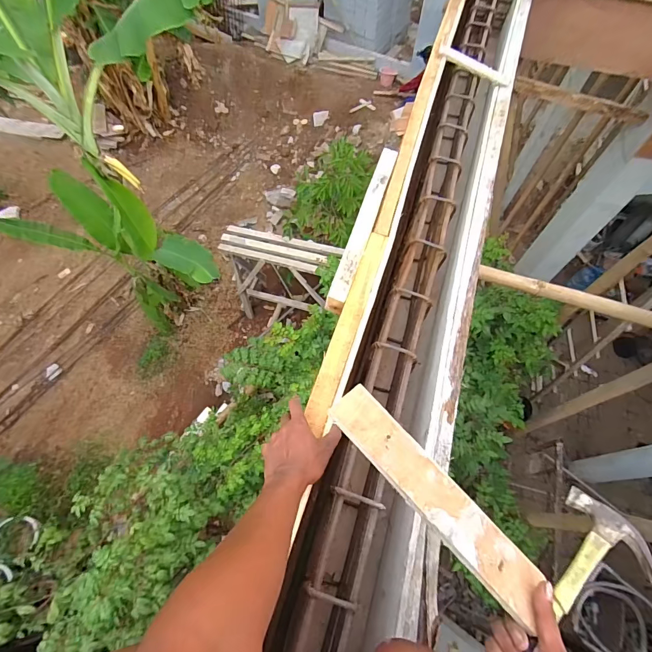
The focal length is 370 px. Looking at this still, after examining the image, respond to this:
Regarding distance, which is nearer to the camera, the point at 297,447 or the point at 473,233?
the point at 297,447

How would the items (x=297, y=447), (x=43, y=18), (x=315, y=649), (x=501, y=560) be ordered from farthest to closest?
(x=43, y=18) → (x=315, y=649) → (x=297, y=447) → (x=501, y=560)

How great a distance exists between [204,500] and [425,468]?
163.9 cm

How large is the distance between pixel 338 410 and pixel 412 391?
20.11 inches

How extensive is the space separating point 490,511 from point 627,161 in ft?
6.13

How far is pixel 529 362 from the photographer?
2.32 m

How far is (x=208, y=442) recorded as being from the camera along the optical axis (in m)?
2.04

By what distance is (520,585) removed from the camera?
1.464ft

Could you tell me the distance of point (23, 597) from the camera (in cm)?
151.6

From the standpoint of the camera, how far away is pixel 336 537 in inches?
32.47

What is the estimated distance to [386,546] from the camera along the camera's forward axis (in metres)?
0.81

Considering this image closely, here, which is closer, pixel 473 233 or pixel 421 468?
pixel 421 468

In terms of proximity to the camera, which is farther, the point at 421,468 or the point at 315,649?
the point at 315,649

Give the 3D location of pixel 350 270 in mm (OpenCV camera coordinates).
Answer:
(48, -111, 742)

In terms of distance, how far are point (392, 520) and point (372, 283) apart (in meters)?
0.53

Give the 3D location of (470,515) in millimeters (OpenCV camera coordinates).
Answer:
(186, 244, 480)

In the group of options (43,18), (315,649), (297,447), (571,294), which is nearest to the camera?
(297,447)

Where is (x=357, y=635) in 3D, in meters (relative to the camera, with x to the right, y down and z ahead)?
(0.061, 0.611, 0.737)

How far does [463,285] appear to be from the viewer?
2.578 feet

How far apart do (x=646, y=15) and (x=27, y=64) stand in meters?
2.79

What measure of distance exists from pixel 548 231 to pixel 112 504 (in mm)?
2940

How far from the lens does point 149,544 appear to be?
1.52 meters

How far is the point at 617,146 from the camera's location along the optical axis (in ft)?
6.09
